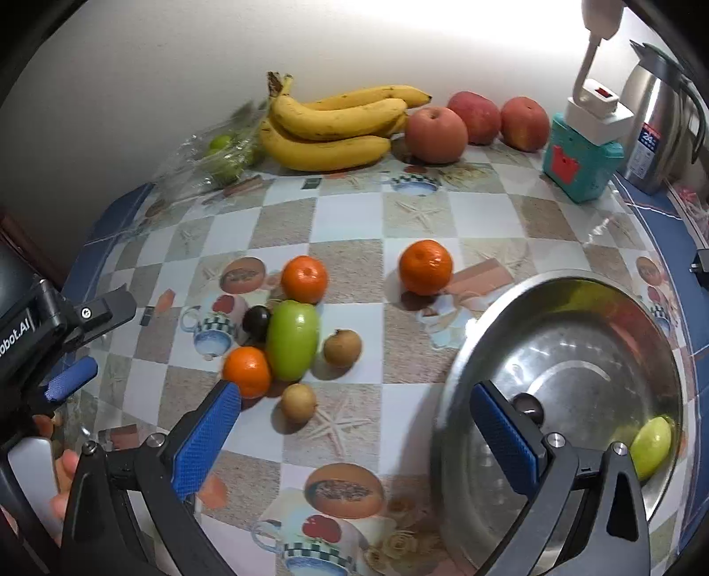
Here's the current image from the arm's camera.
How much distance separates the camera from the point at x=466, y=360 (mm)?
The camera is 144 mm from the point at x=466, y=360.
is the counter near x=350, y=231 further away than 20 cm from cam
yep
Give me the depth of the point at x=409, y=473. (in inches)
Roughly 5.8 in from the viewpoint.
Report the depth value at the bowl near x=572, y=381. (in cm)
Somewhere near 14.8 cm.
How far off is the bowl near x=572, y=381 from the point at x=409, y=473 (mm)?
Just about 138 mm.
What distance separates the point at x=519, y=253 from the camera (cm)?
Depth: 20.3 cm.
